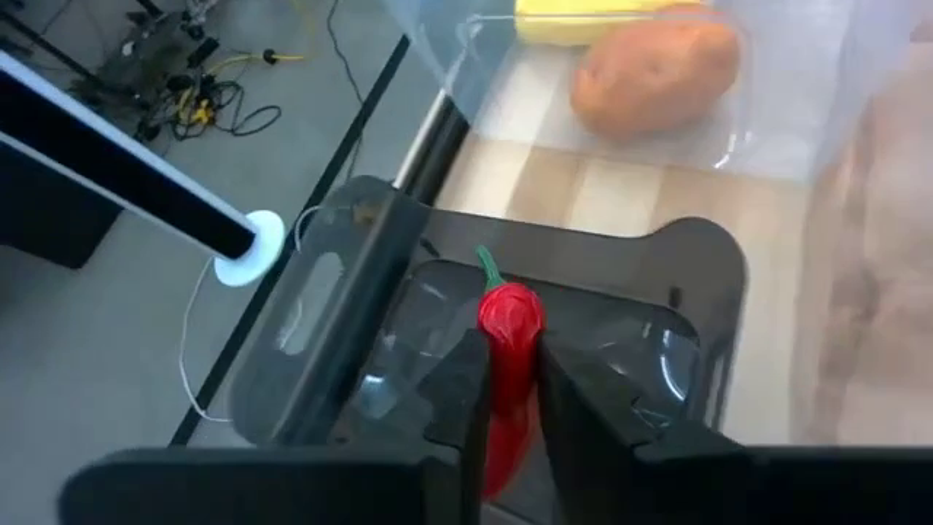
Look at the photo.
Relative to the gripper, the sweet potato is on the right.
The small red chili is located 12 mm from the end effector's fingertips.
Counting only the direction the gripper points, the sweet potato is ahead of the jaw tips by 133 mm.
